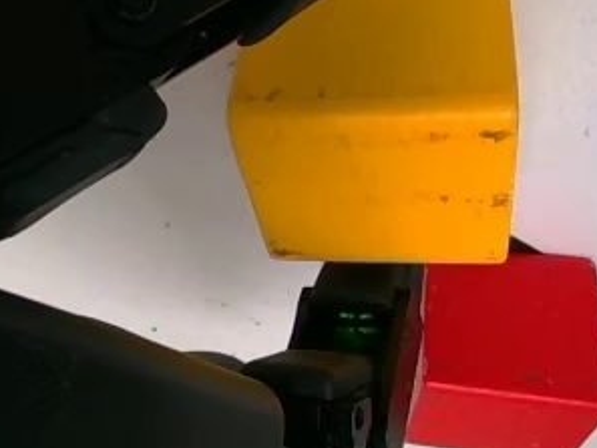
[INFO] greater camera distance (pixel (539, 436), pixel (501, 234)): pixel (539, 436)
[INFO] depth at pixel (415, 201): 148 millimeters
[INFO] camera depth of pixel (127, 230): 259 millimeters
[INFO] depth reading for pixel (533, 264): 237 millimeters
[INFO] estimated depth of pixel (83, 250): 273 millimeters
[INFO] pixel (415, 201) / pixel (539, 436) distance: 116 millimeters
